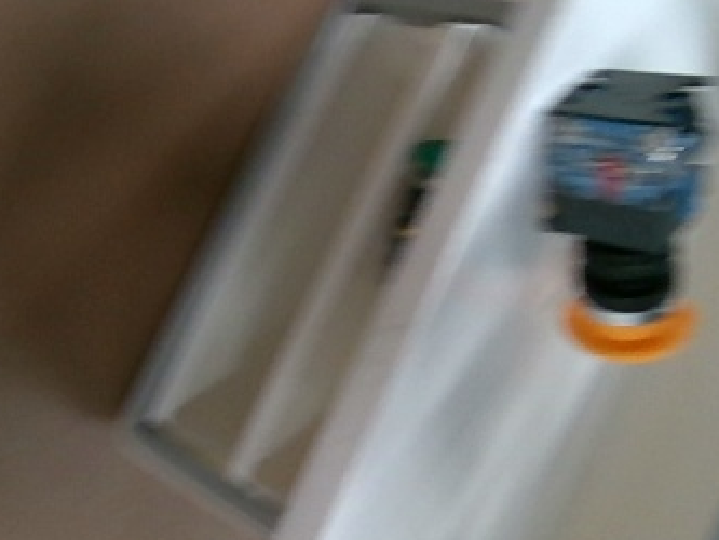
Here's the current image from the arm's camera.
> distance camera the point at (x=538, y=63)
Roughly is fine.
10 inches from the camera.
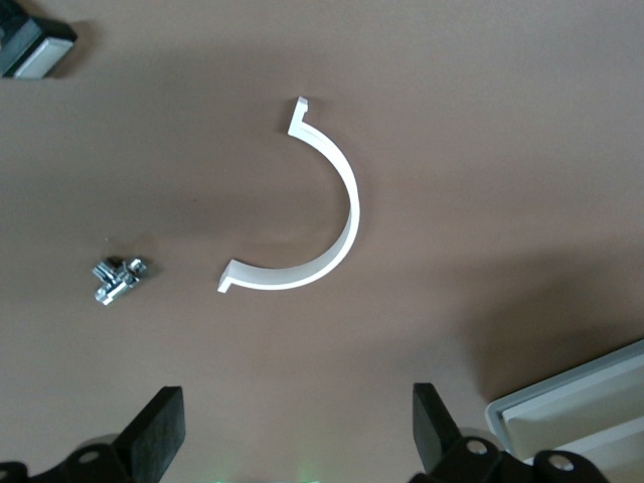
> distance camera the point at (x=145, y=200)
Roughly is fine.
14 inches from the camera.
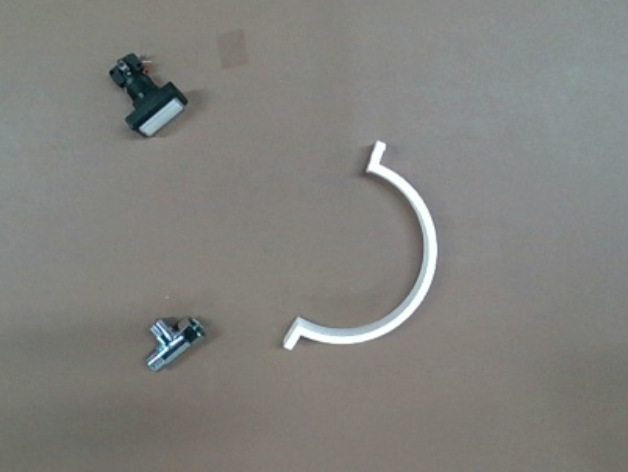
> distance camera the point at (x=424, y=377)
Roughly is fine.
22 inches from the camera.
